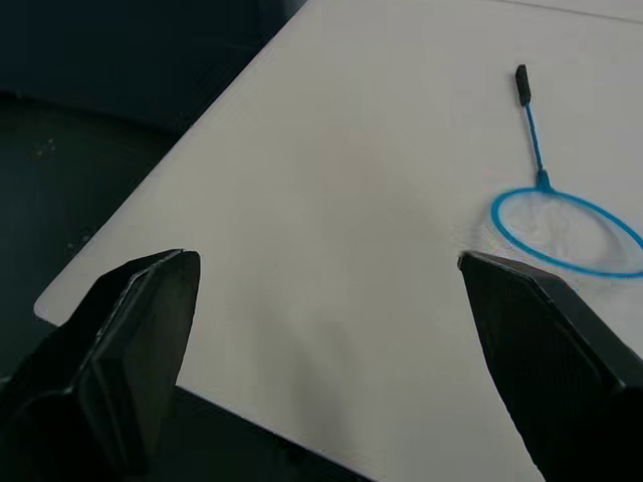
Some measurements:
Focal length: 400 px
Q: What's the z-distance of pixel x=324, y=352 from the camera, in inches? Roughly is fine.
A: 7 in
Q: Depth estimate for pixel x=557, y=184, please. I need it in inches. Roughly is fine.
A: 9 in
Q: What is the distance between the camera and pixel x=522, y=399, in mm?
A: 72 mm
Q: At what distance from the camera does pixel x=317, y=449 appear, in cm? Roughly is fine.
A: 15 cm
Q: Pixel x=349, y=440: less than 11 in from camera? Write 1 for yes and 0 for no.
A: 1
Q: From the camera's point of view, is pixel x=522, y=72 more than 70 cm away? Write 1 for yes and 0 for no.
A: 0
